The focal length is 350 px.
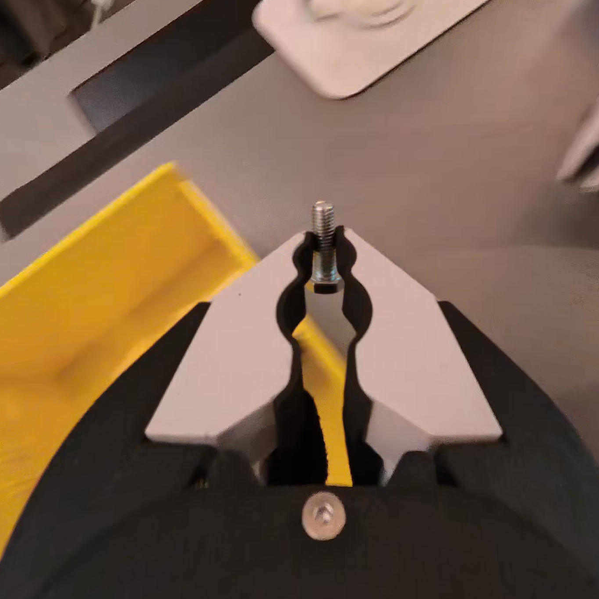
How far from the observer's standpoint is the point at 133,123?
378 millimetres

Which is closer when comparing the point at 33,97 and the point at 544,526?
the point at 544,526

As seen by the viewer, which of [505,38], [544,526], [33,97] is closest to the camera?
[544,526]

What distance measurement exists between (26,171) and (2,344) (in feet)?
0.73

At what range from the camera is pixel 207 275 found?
32.7cm

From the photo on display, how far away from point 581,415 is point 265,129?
0.37m

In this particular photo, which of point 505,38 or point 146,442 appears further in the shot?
point 505,38

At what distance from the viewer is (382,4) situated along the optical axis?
335 mm

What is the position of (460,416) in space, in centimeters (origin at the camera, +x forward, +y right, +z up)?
(6.6, 3.1, -2.2)

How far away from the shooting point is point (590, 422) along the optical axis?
25.2 centimetres

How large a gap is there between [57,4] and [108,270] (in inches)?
73.09

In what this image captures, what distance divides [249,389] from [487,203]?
300 mm

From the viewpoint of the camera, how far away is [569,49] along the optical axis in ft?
0.99

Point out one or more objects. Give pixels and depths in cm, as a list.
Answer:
- dark strip (160, 104): 37.6 cm
- white flat base plate (379, 18): 33.5 cm
- silver bolt (324, 245): 13.8 cm

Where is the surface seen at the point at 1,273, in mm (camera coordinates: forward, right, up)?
(373, -291, 30)

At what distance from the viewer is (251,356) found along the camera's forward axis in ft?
0.27

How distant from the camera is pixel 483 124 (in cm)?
30.5

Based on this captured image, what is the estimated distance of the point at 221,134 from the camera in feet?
1.17
